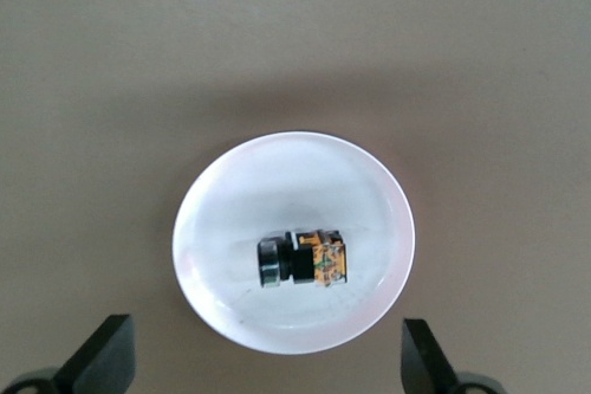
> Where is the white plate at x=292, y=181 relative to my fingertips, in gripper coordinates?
Right: 5 mm, up: 24 mm, forward: 191 mm
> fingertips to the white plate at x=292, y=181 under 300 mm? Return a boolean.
True
